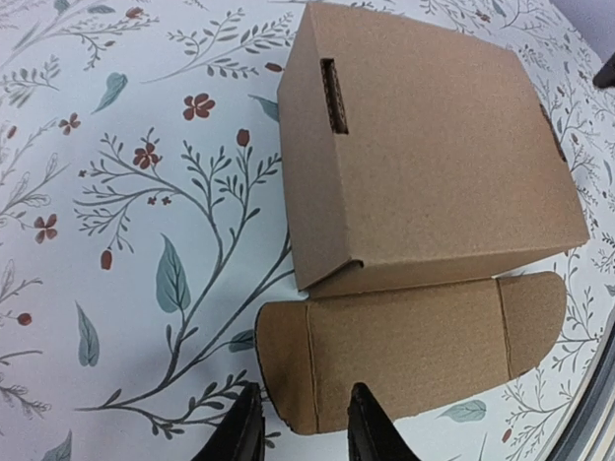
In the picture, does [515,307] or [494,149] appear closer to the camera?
[494,149]

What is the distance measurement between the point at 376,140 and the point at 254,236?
7.0 cm

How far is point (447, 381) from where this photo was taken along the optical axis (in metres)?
0.137

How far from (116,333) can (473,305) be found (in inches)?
6.39

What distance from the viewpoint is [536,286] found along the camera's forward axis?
157 millimetres

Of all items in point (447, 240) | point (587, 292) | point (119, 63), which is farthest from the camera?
point (587, 292)

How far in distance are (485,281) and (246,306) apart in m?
0.117

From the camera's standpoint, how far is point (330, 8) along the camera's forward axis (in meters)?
0.108

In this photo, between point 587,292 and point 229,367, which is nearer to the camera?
point 229,367

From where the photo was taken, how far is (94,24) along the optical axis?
0.153 meters

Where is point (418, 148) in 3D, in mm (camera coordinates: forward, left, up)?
(95, -33, 25)

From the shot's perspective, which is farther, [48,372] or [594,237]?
[594,237]

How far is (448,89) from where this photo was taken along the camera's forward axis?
4.23 inches

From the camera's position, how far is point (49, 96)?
5.32 inches

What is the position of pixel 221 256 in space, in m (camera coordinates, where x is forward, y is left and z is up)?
(0.135, 0.036, -0.011)

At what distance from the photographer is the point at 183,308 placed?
4.96 inches

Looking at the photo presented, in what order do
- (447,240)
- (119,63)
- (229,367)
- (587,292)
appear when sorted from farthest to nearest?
(587,292), (119,63), (229,367), (447,240)

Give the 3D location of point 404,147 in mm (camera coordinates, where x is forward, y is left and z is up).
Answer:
(94, -29, 24)

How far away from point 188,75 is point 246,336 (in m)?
0.132

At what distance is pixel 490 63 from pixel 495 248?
0.088 meters

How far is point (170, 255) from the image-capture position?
0.427 feet

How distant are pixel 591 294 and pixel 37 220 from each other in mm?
340

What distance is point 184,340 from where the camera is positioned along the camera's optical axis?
12.2 cm
